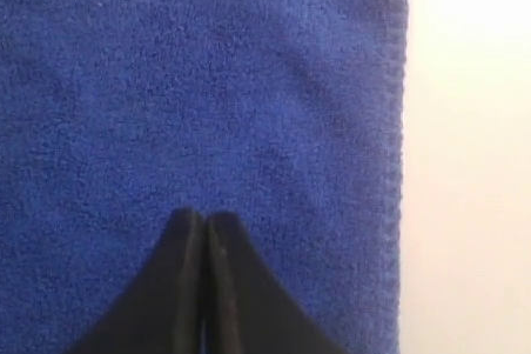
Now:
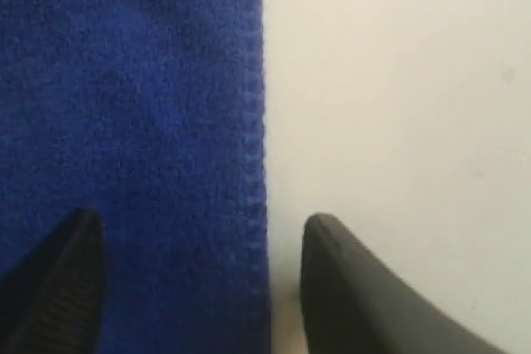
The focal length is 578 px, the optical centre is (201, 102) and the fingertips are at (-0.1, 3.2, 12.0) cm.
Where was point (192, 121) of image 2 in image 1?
[339, 200]
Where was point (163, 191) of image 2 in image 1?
[313, 258]
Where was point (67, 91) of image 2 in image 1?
[234, 160]
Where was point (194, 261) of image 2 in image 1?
[337, 323]
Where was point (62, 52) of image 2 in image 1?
[232, 127]
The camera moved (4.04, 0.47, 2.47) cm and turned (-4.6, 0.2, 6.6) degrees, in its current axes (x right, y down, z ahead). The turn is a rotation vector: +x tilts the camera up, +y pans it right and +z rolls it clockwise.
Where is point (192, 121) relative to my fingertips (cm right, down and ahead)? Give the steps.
In image 1: (339, 200)
Lens distortion: small
Corrected for the turn = (339, 200) rotated by (4.6, -0.2, -6.6) degrees = (343, 137)
Parallax in x = 343 - 192 = 151 px
Pixels from centre = 343 - 201 = 142 px
Depth = (focal length * move right - pixels from centre * move ahead) / parallax = (578 * 4.04 - 142 * 2.47) / 151 = (2335.12 - 350.74) / 151 = 1984.38 / 151 = 13.1 cm
Right of the camera = (x - centre x) * depth / focal length = (192 - 201) * 13.1 / 578 = -0.2 cm
Down from the camera = (y - centre y) * depth / focal length = (121 - 102) * 13.1 / 578 = 0.4 cm
Offset = (right, down, depth) - fingertips = (-0.2, 0.4, 13.1) - (-0.1, 3.2, 12.0) = (-0.1, -2.8, 1.1) cm
Between the fingers? no
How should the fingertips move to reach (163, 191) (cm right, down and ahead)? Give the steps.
In image 1: (313, 258)
Lens distortion: small
Corrected for the turn = (313, 258) rotated by (4.6, -0.2, -6.6) degrees = (323, 196)
Parallax in x = 323 - 163 = 160 px
Pixels from centre = 323 - 201 = 122 px
Depth = (focal length * move right - pixels from centre * move ahead) / parallax = (578 * 4.04 - 122 * 2.47) / 160 = (2335.12 - 301.34) / 160 = 2033.78 / 160 = 12.7 cm
Right of the camera = (x - centre x) * depth / focal length = (163 - 201) * 12.7 / 578 = -0.8 cm
Down from the camera = (y - centre y) * depth / focal length = (191 - 102) * 12.7 / 578 = 2.0 cm
Offset = (right, down, depth) - fingertips = (-0.8, 2.0, 12.7) - (-0.1, 3.2, 12.0) = (-0.7, -1.2, 0.7) cm
Between the fingers? maybe
